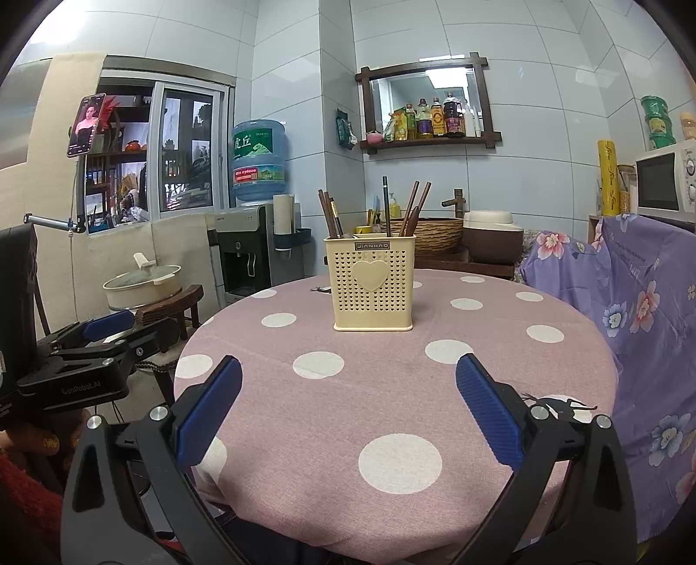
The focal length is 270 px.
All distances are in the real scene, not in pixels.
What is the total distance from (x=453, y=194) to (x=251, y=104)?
126.2cm

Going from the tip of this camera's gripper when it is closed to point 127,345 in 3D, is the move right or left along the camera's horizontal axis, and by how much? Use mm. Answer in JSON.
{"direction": "left", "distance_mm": 126}

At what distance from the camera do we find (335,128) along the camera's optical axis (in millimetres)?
1178

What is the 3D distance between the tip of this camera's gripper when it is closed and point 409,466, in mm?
137

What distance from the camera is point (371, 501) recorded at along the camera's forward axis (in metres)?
0.149

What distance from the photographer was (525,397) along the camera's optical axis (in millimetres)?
230

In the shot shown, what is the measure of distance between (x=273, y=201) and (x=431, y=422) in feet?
3.348

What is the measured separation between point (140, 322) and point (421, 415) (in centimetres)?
64.4

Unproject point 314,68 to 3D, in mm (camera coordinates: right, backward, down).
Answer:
(-170, -1015, -1053)

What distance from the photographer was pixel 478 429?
206 millimetres

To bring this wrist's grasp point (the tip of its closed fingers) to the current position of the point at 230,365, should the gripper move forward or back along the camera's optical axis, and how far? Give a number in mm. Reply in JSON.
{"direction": "back", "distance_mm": 32}

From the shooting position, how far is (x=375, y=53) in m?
1.206

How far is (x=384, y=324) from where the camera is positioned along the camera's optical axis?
0.437m

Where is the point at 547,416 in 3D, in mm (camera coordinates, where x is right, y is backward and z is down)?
(61, -57, 42)

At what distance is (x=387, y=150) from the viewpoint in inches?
54.08

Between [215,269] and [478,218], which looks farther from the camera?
[215,269]

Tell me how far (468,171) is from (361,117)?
695mm

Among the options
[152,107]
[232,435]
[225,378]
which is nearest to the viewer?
[225,378]

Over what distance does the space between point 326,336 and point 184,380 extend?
0.237 meters

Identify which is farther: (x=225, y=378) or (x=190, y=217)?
(x=190, y=217)

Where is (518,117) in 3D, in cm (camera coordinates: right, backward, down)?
(87.4, -97.6, -83.7)

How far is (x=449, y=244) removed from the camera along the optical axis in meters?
1.018

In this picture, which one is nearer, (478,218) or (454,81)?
(478,218)

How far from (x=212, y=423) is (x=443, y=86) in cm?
162.7

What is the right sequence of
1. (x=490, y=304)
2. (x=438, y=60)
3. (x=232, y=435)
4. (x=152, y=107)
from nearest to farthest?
1. (x=232, y=435)
2. (x=490, y=304)
3. (x=152, y=107)
4. (x=438, y=60)

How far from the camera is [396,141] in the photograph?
124.9 cm

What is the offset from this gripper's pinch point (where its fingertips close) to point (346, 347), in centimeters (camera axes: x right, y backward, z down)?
(-0.5, -26.5, 6.4)
